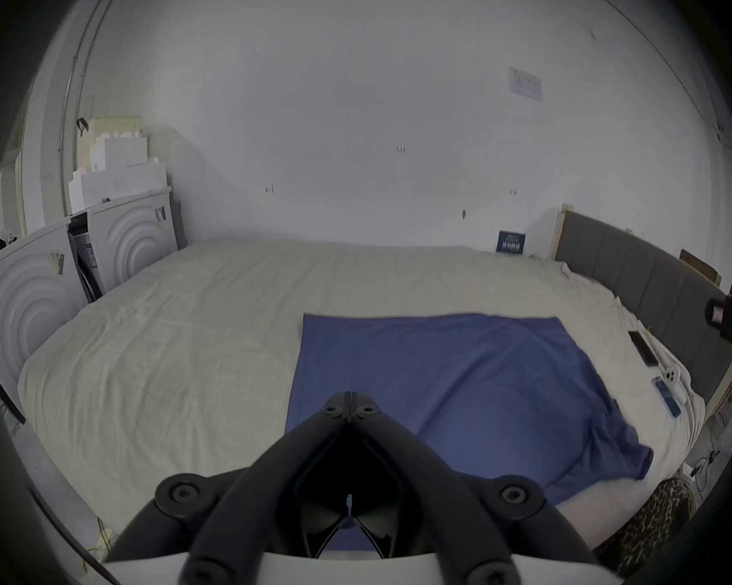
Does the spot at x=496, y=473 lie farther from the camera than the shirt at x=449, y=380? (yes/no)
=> no
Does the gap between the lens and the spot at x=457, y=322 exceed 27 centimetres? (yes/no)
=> yes
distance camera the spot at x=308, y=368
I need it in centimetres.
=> ~40.3 centimetres
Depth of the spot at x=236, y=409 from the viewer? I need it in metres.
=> ~0.308 metres
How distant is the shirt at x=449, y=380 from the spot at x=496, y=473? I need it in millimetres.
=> ~182 millimetres
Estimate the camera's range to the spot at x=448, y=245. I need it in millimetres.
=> ~1180 millimetres
